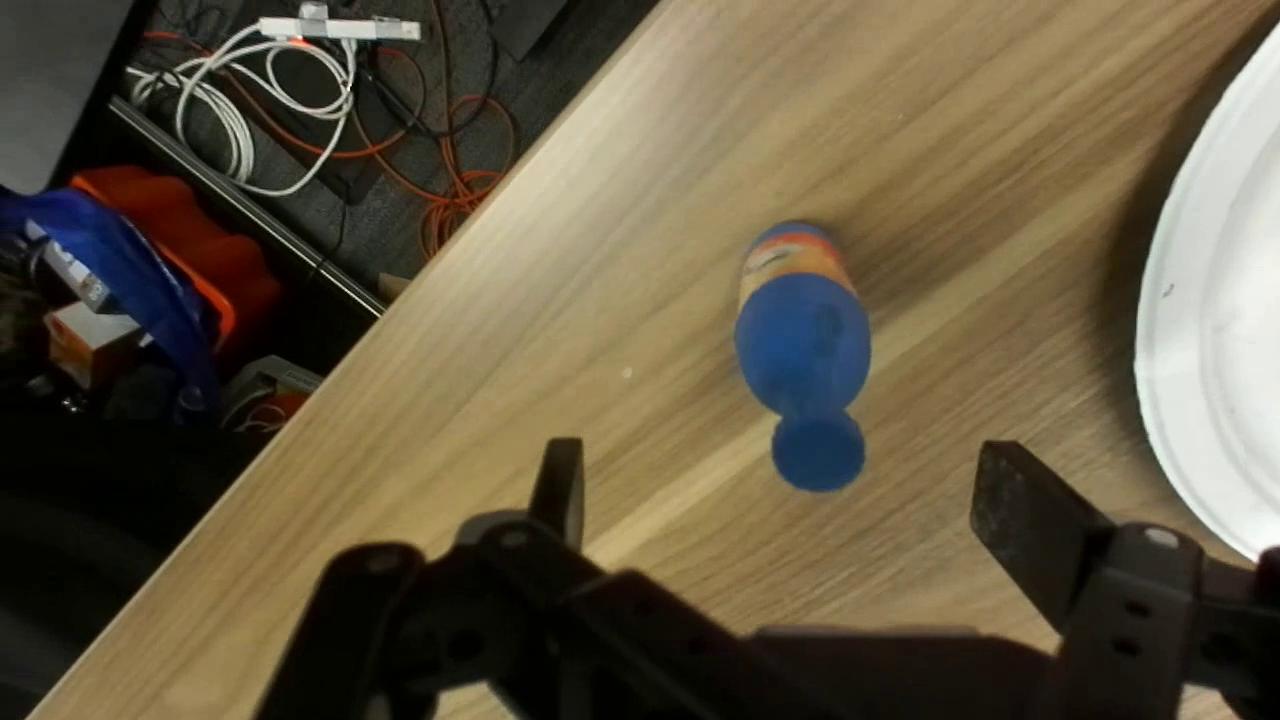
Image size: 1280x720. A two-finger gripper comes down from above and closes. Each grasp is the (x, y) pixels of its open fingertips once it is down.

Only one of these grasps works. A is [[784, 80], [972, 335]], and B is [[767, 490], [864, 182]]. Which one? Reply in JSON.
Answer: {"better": "B", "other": "misses"}

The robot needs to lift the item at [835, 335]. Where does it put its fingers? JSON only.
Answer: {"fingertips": [[691, 336], [910, 364]]}

